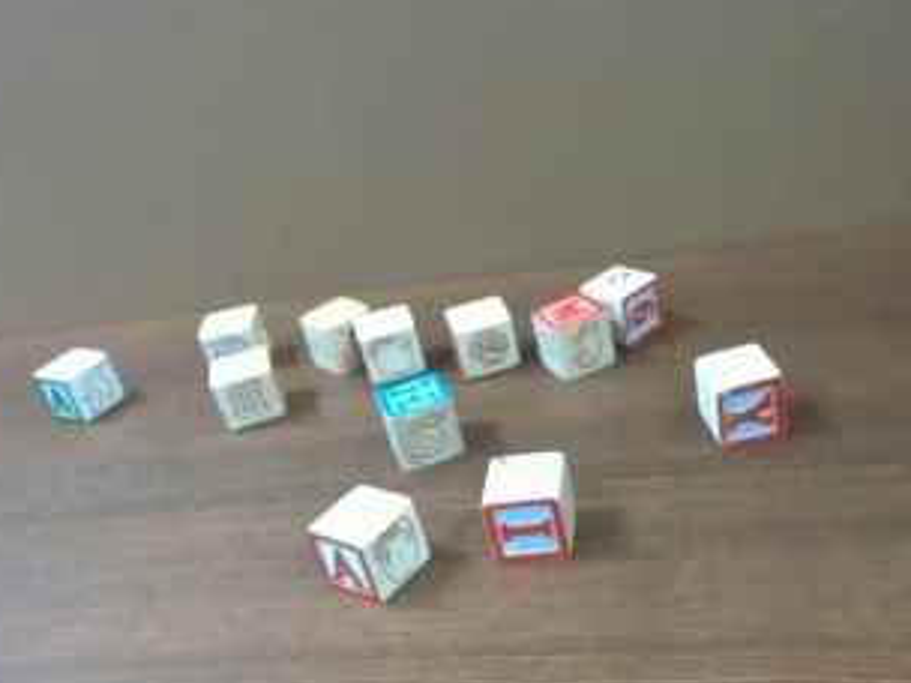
Pulling the cat cube located at [82, 387] to centre it in the picture: is the leading edge its left or right side? Answer in JSON.
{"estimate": "right"}
Poking the pale cube located at [741, 381] so it drifts toward the cat cube located at [82, 387]: right or left side, as the camera sees it? Answer in JSON.
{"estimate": "right"}
